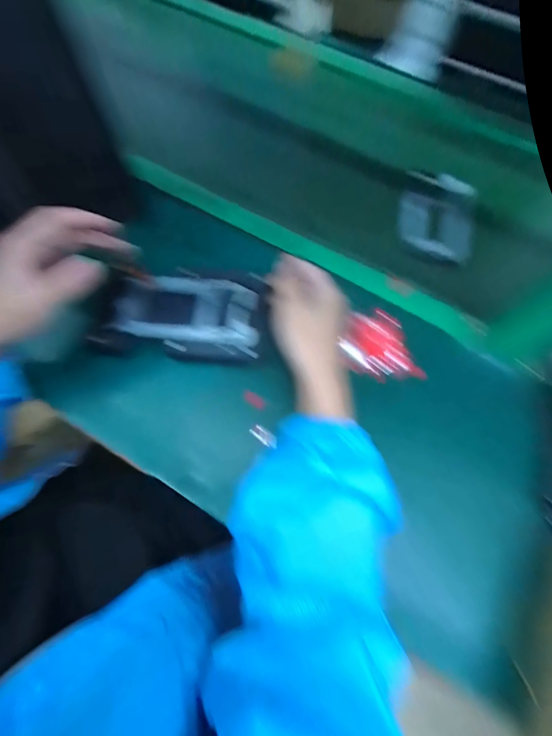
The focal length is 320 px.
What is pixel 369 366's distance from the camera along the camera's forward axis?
0.353 m

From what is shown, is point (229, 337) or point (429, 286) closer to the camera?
point (229, 337)

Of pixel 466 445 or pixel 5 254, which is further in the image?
pixel 466 445

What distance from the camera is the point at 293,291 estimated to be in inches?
13.44

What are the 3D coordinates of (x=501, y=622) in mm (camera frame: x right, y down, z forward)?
(220, 249, 316)

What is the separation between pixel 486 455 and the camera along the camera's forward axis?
378mm

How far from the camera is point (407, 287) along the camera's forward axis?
0.414 m

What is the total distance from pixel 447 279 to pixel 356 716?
43.4 centimetres

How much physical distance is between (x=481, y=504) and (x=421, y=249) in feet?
1.052

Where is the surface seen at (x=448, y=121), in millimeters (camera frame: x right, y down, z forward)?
(284, -407, 534)

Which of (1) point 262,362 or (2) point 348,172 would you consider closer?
(1) point 262,362

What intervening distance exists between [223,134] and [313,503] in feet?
2.652

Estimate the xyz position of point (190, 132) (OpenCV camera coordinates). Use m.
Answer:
(-0.192, -0.525, 0.724)

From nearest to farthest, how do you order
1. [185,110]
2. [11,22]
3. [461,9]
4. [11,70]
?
[11,22]
[11,70]
[461,9]
[185,110]

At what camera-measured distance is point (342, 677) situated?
197mm

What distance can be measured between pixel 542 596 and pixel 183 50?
0.983 metres

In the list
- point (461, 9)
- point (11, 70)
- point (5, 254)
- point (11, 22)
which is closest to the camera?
point (5, 254)

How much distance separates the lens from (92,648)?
213mm

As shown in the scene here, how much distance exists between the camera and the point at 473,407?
38.8 cm

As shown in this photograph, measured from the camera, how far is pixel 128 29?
0.600 meters

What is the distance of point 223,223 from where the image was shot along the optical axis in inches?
16.86

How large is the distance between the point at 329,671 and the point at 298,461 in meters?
0.130

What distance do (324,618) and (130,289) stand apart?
1.186 feet
